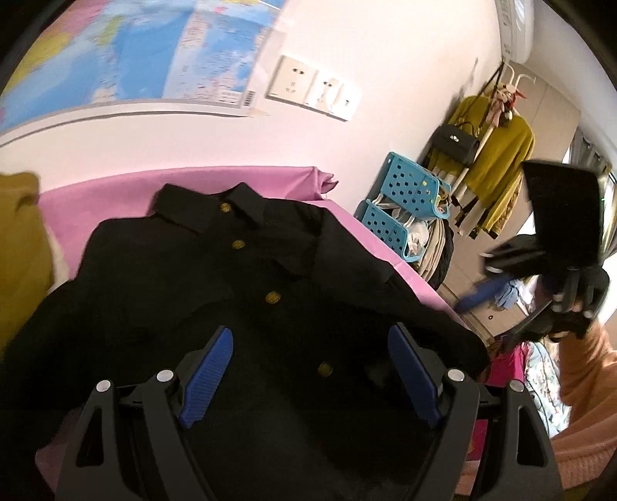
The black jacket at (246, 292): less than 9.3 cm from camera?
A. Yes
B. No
B
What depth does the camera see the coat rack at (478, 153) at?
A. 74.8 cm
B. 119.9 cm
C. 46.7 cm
A
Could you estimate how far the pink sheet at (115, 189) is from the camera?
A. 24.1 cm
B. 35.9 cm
A
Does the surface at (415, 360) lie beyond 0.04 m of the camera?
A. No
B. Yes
B
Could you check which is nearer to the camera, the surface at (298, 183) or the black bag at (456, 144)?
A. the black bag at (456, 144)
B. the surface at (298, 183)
B
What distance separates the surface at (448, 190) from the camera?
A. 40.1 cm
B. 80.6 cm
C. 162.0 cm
B
